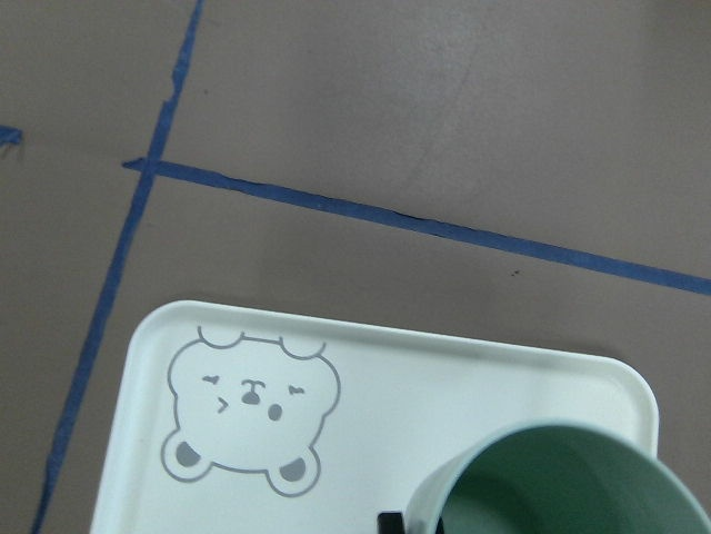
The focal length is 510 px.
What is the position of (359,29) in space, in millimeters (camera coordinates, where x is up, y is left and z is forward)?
(158, -2, 345)

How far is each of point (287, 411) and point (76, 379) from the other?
127 mm

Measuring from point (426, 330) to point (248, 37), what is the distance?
0.226 meters

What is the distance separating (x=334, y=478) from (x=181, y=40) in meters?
0.296

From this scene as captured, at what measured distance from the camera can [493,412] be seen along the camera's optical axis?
0.304 metres

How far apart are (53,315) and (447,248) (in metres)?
0.244

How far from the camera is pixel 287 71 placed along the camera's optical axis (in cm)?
33.9

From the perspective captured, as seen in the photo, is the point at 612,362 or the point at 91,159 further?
the point at 91,159

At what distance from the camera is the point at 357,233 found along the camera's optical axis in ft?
1.056

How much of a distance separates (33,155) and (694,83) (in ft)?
1.426

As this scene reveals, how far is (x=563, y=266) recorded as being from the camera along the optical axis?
0.320 m

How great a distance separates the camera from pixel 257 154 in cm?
33.0

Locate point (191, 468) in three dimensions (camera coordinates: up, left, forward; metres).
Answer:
(-0.118, 0.096, 0.297)

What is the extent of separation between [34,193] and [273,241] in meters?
0.155

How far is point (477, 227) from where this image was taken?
0.323 meters

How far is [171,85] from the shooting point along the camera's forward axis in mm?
337

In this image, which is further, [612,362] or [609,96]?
[609,96]

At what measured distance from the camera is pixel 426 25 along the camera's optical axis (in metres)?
0.346

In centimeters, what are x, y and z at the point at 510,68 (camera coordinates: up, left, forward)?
(13.1, -10.2, 34.1)

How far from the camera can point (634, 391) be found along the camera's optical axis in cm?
30.3

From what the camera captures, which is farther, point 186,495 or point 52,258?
point 52,258
